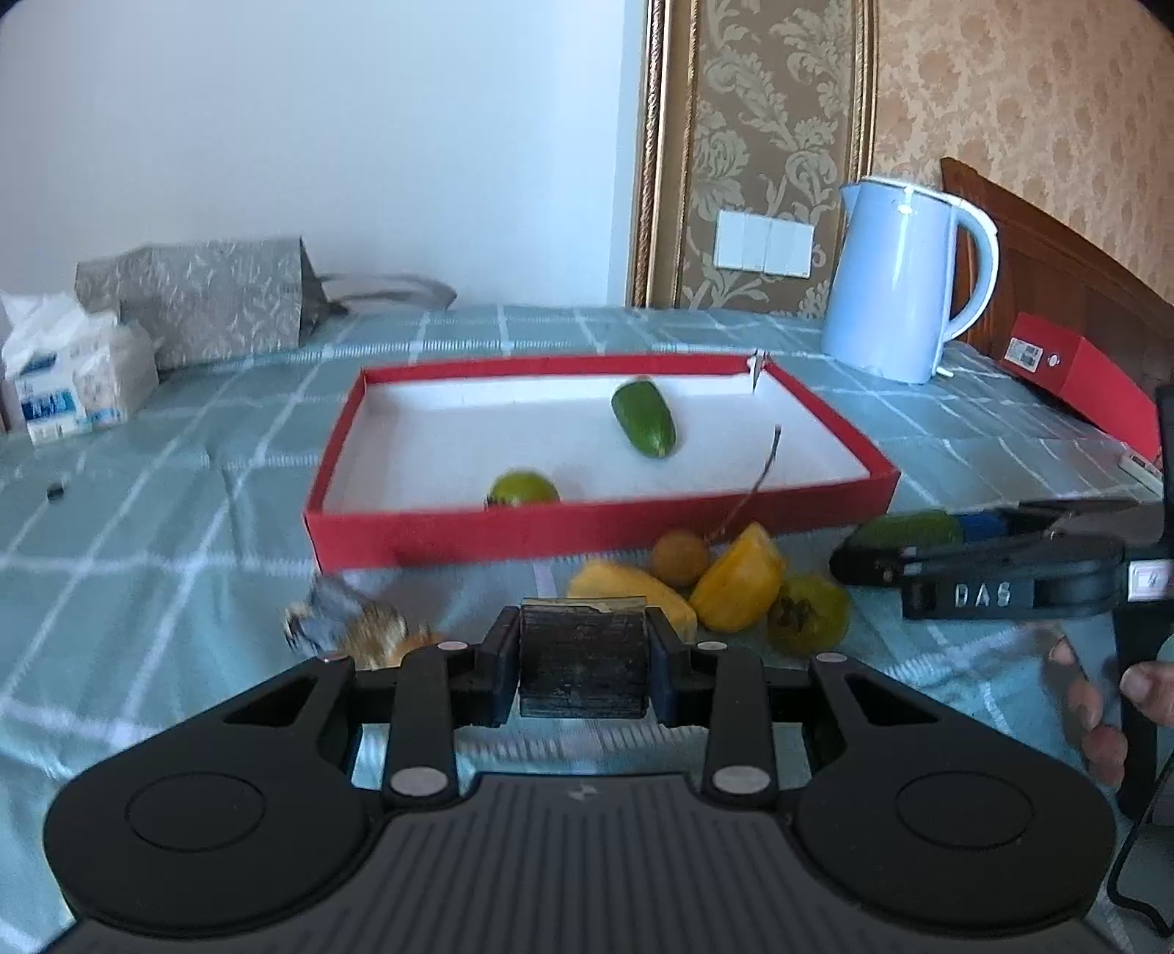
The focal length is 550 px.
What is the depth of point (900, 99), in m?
0.690
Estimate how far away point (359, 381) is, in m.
0.356
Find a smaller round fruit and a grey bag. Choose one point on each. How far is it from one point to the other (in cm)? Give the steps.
Smaller round fruit: pixel (519, 488), depth ~ 24.6 cm
Grey bag: pixel (205, 299), depth ~ 44.2 cm
Difference across the image ~ 40.6 cm
Depth difference = 44.2 - 24.6 = 19.6 cm
Straight-line distance = sqrt(difference across the image**2 + depth difference**2) = sqrt(40.6**2 + 19.6**2) = 45.1 cm
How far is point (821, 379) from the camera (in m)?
0.514
